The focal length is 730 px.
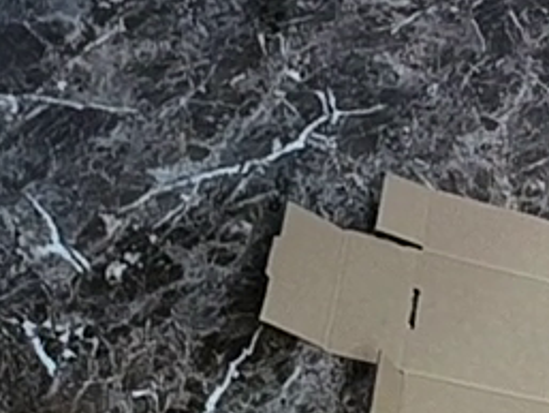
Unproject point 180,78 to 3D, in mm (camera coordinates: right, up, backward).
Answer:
(-73, 99, -559)

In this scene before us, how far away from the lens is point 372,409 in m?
0.441

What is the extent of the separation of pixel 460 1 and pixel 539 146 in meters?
0.178

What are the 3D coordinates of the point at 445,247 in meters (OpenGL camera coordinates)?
(0.122, -0.030, -0.517)

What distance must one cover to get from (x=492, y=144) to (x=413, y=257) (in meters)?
0.141

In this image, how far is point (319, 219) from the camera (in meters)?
0.492

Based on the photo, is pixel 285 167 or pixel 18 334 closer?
pixel 18 334

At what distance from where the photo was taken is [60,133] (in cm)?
50.8

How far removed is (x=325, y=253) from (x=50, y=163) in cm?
19.9

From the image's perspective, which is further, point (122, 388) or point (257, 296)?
point (257, 296)

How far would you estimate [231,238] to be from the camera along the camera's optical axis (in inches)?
19.30

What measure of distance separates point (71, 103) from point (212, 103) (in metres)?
0.106

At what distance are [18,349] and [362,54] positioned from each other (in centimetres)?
36.7

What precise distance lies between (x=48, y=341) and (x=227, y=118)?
0.216m

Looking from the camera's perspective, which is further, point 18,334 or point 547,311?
point 547,311

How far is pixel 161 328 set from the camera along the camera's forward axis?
0.446 meters

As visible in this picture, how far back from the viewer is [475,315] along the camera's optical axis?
490mm

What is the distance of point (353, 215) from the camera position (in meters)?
0.519

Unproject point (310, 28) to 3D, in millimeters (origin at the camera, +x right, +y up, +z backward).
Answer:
(32, 152, -617)

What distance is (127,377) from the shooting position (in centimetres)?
42.4

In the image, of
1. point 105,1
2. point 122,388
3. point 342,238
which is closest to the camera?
point 122,388

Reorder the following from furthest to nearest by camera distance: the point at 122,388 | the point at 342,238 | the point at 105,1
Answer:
the point at 105,1 > the point at 342,238 > the point at 122,388

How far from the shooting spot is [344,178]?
53.6cm
